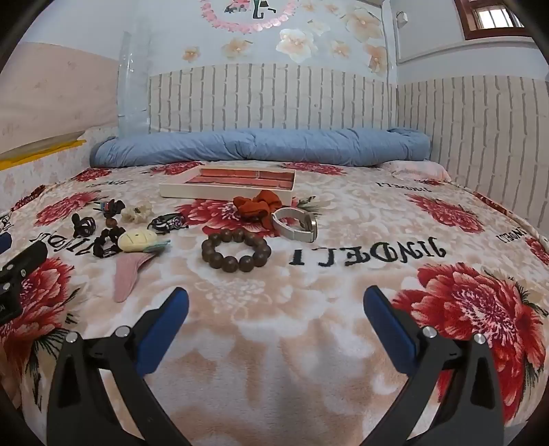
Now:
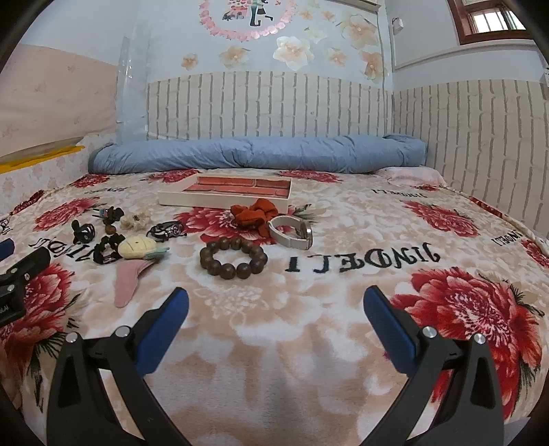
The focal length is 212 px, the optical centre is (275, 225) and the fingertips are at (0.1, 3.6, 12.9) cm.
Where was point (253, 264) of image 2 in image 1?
[257, 256]
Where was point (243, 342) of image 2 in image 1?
[245, 338]
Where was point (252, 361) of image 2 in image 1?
[254, 359]
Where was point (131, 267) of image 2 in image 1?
[131, 261]
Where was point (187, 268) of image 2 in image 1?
[188, 261]
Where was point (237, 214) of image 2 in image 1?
[240, 206]
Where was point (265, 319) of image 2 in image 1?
[268, 314]
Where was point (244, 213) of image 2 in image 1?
[247, 204]
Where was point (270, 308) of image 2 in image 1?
[274, 302]
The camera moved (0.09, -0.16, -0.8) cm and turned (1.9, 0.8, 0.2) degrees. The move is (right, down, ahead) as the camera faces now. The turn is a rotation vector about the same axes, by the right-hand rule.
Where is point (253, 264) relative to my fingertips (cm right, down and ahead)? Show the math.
Match in image 1: (257, 256)
Lens distortion: small
Corrected for the turn = (257, 256) rotated by (-1.9, -0.8, -0.2) degrees = (254, 263)
Disparity in x = 254 - 253 = 1 px, too small to triangulate
Depth ≈ 25.9 cm
Right of the camera = (x - centre x) × depth / focal length = (253 - 275) × 25.9 / 212 = -2.7 cm
Down from the camera = (y - centre y) × depth / focal length = (264 - 225) × 25.9 / 212 = 4.8 cm
Offset = (right, down, depth) - fingertips = (-2.7, 4.8, 25.9) - (0.1, 3.6, 12.9) = (-2.8, 1.2, 13.0) cm
Would the fingertips close on that exact spot? no
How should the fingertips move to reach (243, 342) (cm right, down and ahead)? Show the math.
Match in image 1: (245, 338)
Lens distortion: too large to triangulate
Depth ≈ 15.2 cm
Right of the camera ≈ -2.6 cm
Down from the camera ≈ 9.5 cm
Offset = (right, down, depth) - fingertips = (-2.6, 9.5, 15.2) - (0.1, 3.6, 12.9) = (-2.7, 5.9, 2.3) cm
Would the fingertips close on that exact spot? no
